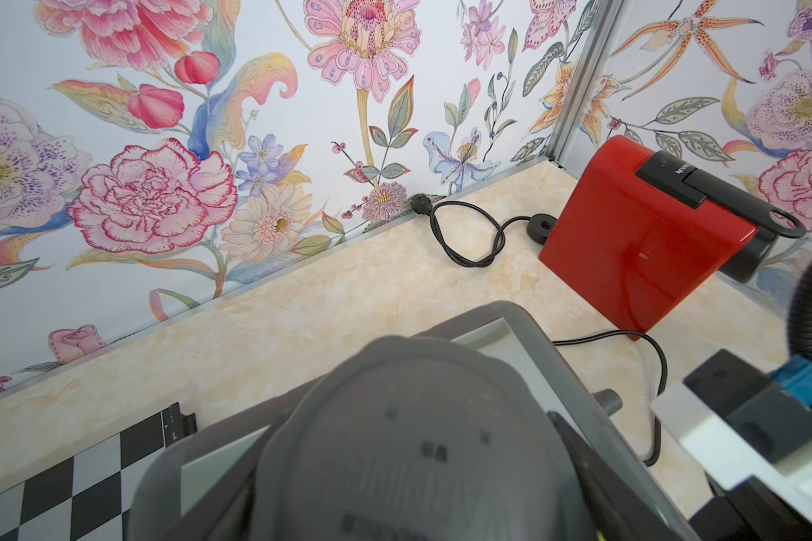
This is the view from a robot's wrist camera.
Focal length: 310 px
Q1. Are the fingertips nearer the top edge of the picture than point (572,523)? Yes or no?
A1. yes

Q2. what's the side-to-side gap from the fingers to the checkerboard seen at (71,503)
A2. left 30.8 cm

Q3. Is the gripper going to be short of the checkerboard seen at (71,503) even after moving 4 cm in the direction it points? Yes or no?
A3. yes

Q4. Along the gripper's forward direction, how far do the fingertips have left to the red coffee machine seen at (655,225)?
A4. around 28.4 cm

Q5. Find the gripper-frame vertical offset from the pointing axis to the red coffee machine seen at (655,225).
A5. down 4.9 cm

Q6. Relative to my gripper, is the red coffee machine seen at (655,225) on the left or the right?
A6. right

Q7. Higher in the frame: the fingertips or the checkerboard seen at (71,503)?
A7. the fingertips

